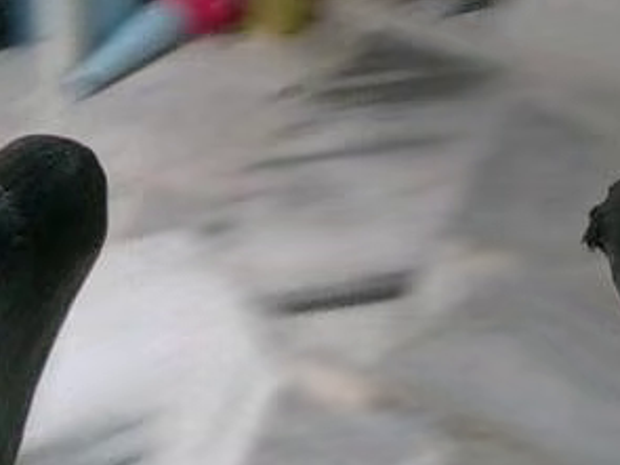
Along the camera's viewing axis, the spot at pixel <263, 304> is 108.4 centimeters out.
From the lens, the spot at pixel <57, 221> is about 8.8 centimeters away.
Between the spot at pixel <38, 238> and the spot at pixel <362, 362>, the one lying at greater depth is the spot at pixel <362, 362>.
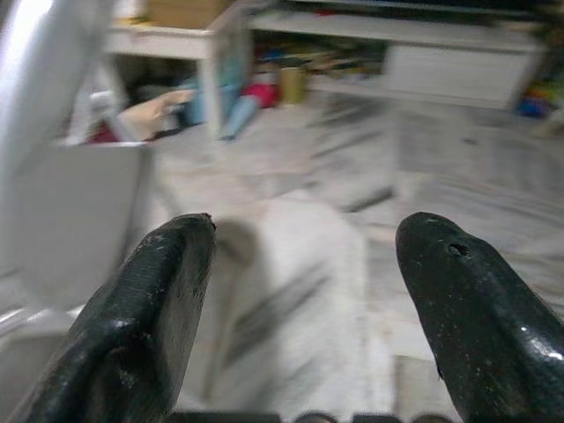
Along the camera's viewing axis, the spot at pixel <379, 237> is 102.9 centimeters out.
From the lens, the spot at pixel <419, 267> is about 8.7 centimeters away.
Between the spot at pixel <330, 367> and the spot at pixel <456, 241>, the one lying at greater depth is the spot at pixel <330, 367>.
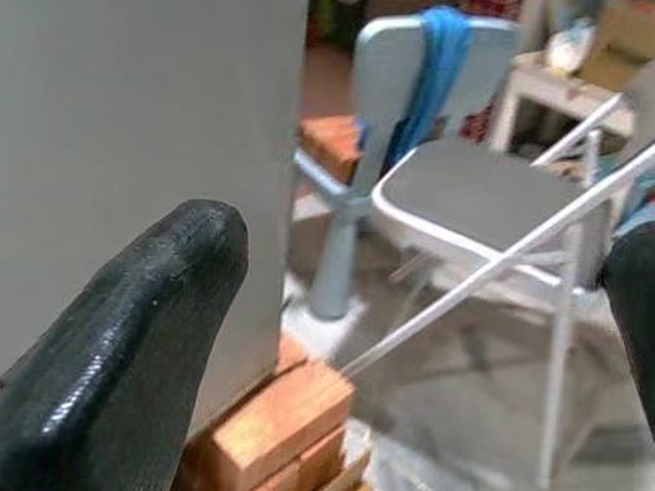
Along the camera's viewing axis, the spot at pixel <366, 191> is 117.6 centimeters out.
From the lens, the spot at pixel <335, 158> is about 118.6 centimeters away.
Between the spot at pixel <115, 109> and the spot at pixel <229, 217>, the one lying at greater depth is the spot at pixel <115, 109>.
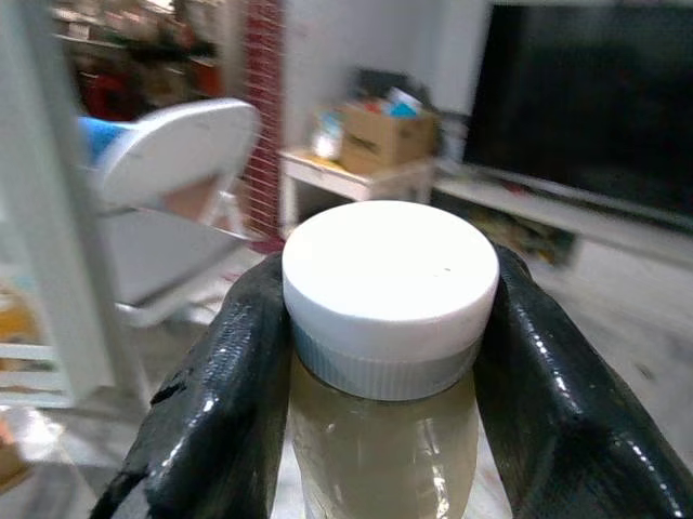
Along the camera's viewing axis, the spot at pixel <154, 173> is 83.3 centimeters out.
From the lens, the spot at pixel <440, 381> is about 7.1 centimeters away.
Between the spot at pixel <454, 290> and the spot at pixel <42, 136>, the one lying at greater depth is the spot at pixel <42, 136>.
